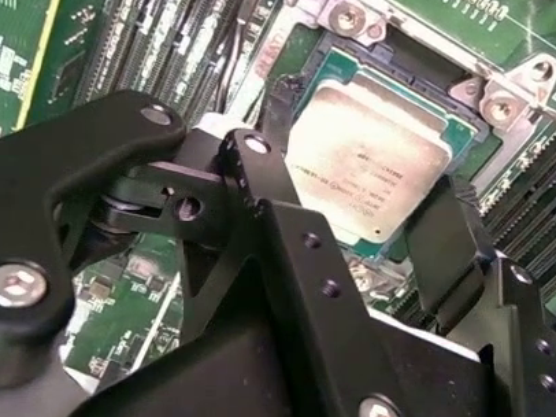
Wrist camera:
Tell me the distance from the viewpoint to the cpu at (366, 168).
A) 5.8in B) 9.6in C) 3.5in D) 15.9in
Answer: A)
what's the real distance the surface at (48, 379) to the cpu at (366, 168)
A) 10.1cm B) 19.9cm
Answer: A)
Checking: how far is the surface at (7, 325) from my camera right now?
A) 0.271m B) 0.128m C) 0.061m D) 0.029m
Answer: C)
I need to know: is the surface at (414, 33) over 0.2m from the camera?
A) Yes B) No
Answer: B)
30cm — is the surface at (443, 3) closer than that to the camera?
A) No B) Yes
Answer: B)
